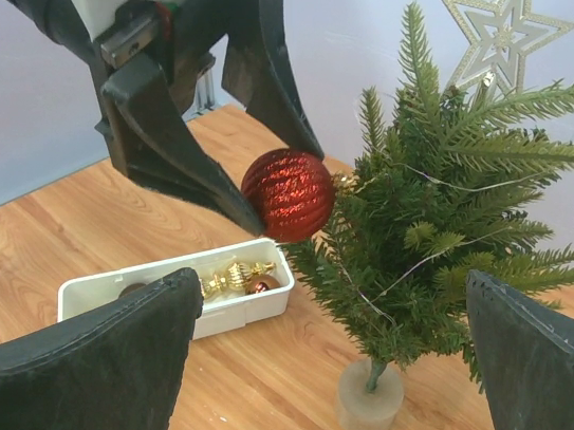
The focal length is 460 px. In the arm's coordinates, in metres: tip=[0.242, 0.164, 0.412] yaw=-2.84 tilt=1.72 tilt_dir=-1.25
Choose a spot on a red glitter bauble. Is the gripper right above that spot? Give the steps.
Red glitter bauble: at (285, 185)
Going straight down, the gripper lands: below the image
Offset right in the image ≈ -0.028 m
Offset up in the image ≈ 0.107 m
Image right, in the arm's axes = (cos(yaw), sin(yaw)) = (cos(-2.84), sin(-2.84)) = (-0.955, -0.297)
Image up, in the arm's axes = (-sin(yaw), cos(yaw)) = (0.297, -0.955)
Move = offset right × image right + offset up × image up = -0.028 × (-0.955, -0.297) + 0.107 × (0.297, -0.955) = (0.059, -0.094) m
Target = tip + move = (0.242, 0.164) + (0.059, -0.094) = (0.301, 0.070) m
Distance to move = √(0.059² + (-0.094)²) = 0.111 m
Lined up (within 0.02 m)? 0.111 ≥ 0.02, so no
